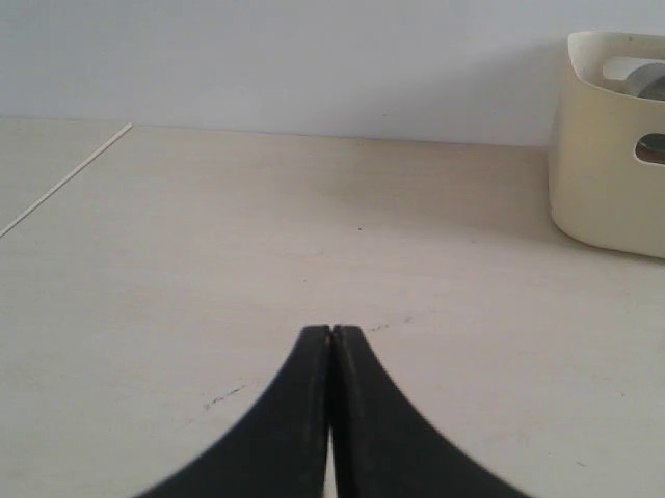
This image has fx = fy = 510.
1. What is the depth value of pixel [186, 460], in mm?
About 298 millimetres.
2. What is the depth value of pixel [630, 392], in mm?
About 336 millimetres.
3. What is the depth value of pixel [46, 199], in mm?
About 550 millimetres.
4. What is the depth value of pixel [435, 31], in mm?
About 596 millimetres.
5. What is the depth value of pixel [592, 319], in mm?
About 394 millimetres.
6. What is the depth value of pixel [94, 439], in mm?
About 309 millimetres.
